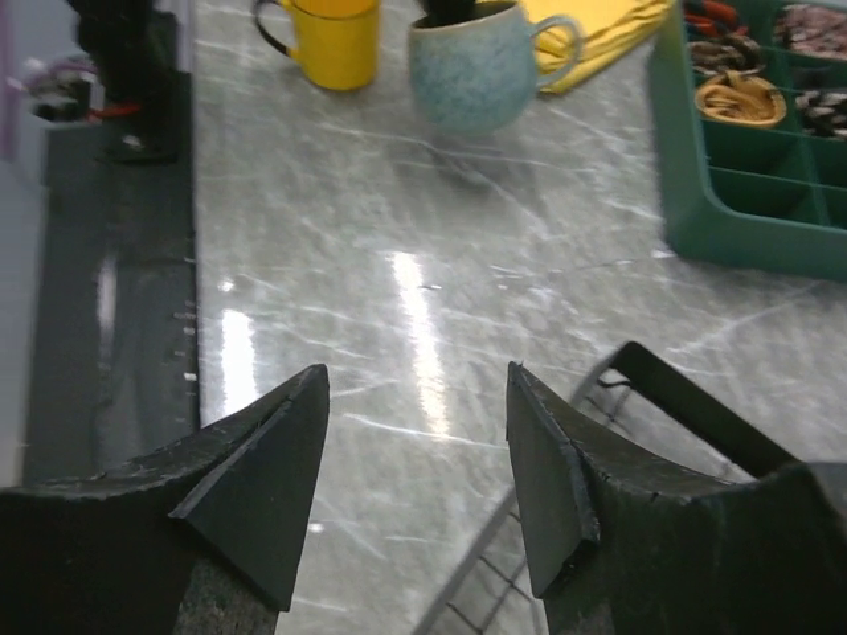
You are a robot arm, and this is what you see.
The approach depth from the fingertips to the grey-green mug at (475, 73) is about 12.5 inches.
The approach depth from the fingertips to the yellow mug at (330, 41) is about 16.7 inches.
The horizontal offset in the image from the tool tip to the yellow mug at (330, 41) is 3.7 inches left.
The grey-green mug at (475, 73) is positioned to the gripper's right.
